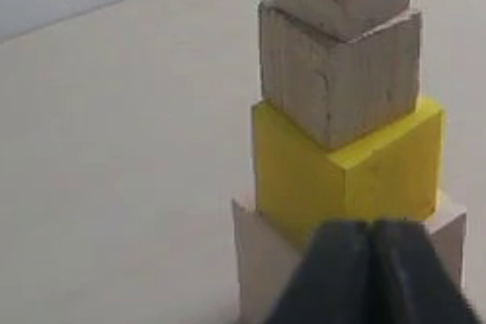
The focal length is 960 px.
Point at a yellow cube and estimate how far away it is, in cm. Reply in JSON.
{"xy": [383, 176], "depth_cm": 40.1}
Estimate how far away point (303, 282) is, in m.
0.10
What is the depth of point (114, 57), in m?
0.71
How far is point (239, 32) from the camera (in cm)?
74.0
